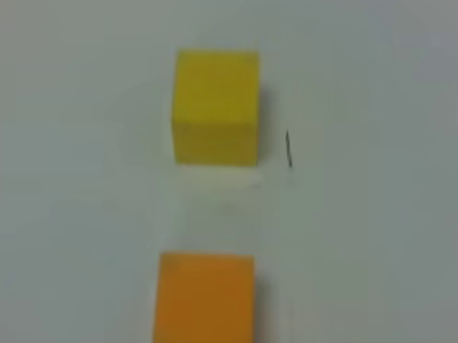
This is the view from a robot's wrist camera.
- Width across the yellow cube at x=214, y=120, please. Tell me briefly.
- Somewhere near 0.03 meters.
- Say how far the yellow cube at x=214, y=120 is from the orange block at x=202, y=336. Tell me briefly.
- The distance is about 0.09 meters.
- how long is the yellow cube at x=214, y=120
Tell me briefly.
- I'd guess 0.05 meters.
